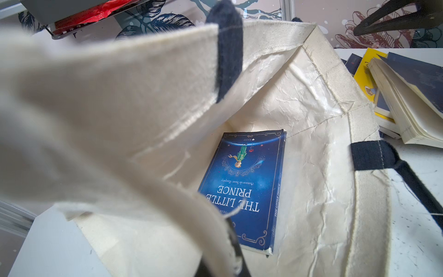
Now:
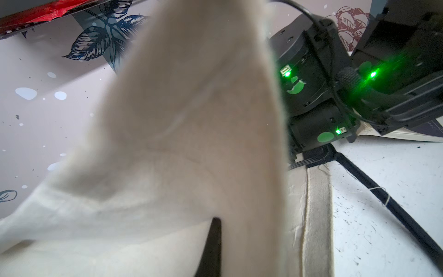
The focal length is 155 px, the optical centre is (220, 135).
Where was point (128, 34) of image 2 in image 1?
[160, 32]
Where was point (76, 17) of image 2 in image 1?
[116, 17]
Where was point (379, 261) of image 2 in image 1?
out of view
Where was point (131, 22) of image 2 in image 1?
[163, 21]
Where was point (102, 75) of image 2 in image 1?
hidden
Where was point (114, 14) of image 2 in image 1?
[149, 14]
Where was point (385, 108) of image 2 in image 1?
moved
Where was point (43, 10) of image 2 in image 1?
[92, 12]
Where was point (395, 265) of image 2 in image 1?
out of view
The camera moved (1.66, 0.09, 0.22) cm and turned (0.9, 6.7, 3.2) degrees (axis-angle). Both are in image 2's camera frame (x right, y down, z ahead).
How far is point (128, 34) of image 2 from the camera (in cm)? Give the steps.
Same point in image 1: (160, 32)
Lens distortion: small, but non-square pixels can throw off triangulation
Depth by eye ≈ 49.3 cm
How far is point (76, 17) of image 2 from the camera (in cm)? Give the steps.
Same point in image 1: (116, 17)
Lens distortion: small, but non-square pixels can throw off triangulation
Depth by eye ≈ 41.4 cm
